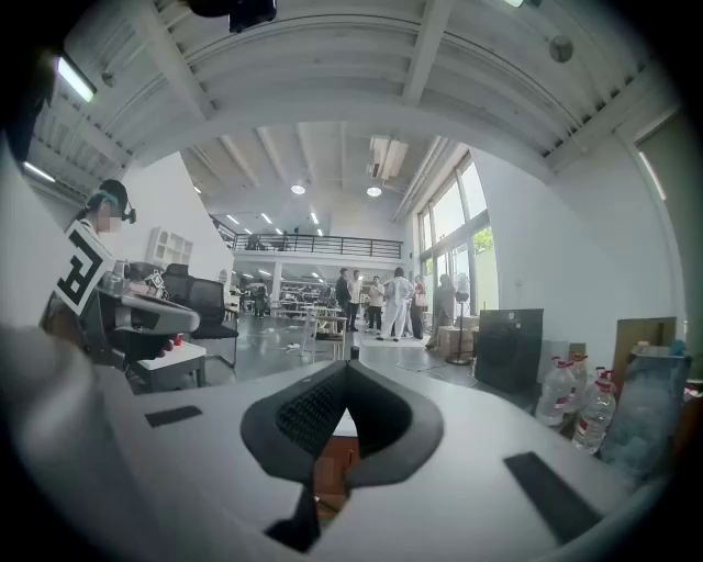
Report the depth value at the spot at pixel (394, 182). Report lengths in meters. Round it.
5.21 meters

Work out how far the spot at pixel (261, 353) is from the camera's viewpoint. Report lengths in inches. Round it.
85 inches

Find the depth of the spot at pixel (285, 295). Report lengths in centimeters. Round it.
627 centimeters

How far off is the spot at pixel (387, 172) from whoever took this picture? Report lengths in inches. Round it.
180 inches

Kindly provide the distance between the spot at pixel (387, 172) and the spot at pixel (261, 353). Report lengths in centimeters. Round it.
555 centimeters

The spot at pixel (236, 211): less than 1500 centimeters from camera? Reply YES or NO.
YES

